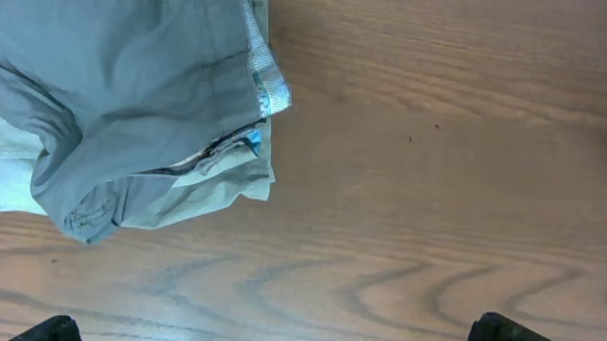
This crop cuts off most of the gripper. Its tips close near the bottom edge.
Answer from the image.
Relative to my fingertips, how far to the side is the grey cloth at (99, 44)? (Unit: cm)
From here, 16.6cm left.

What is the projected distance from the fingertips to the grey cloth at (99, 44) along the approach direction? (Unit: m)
Still 0.336m.

